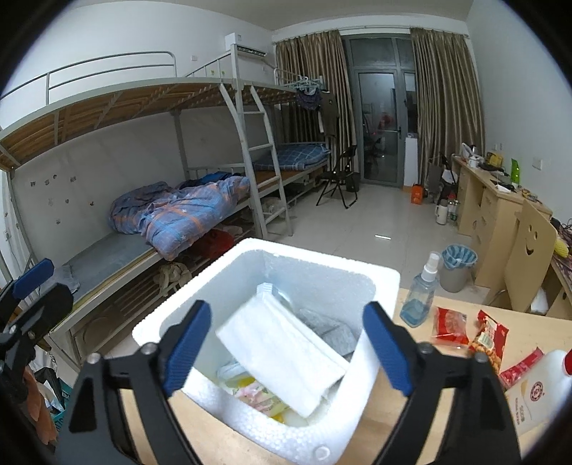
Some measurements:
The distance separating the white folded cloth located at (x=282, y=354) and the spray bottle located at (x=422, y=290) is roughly 0.22 m.
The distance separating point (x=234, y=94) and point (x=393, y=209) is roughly 2.19 m.
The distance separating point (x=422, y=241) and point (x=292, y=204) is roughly 1.70 m.
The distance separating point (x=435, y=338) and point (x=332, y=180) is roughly 2.91 m.
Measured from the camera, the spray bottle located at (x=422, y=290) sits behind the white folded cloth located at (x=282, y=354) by 0.09 m.
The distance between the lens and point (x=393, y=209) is 2.49 m.
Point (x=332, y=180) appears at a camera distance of 2.95 m.
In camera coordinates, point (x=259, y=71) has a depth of 2.70 m.
